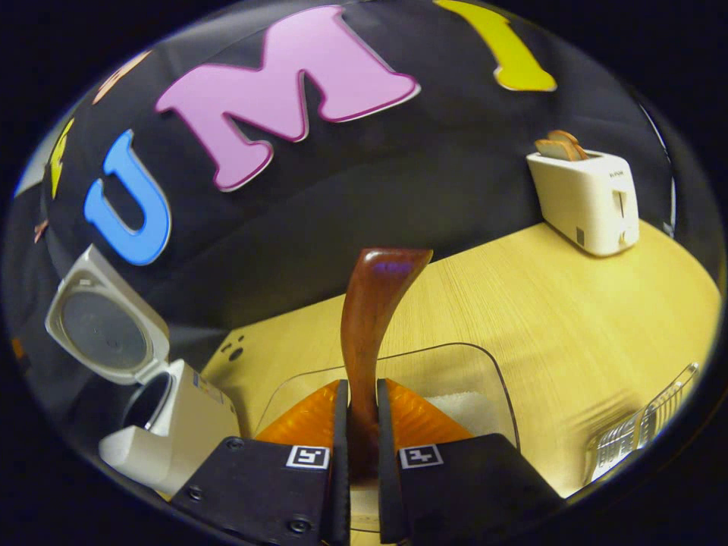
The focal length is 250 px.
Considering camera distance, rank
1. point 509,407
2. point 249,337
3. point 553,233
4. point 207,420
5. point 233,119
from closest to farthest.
1. point 509,407
2. point 207,420
3. point 233,119
4. point 553,233
5. point 249,337

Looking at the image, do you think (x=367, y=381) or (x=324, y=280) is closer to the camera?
(x=367, y=381)

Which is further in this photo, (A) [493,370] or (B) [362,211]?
(B) [362,211]

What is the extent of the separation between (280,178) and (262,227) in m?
0.111

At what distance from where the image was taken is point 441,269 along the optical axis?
446mm

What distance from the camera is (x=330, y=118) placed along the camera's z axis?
0.901ft

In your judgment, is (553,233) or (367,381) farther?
(553,233)

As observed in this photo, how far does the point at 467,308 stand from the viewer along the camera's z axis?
32.6cm

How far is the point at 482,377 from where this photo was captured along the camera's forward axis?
0.700 ft

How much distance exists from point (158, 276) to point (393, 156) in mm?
591

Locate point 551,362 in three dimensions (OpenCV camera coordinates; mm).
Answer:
(197, 103, 179)

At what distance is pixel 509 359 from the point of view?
216mm

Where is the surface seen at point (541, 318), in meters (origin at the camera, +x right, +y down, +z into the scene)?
(0.219, 0.060, 0.237)

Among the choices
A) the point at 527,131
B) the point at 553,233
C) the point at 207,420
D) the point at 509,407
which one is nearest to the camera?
the point at 509,407

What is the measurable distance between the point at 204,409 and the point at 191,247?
0.358 metres

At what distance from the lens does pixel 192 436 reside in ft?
0.483

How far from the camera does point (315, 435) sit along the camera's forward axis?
0.078 m

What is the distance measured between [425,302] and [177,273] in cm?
54.2

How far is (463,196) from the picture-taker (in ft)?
1.223

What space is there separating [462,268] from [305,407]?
387 mm

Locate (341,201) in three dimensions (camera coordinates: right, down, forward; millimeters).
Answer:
(-35, -131, 375)

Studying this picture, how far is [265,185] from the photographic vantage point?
340mm

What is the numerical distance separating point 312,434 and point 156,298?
0.625 metres
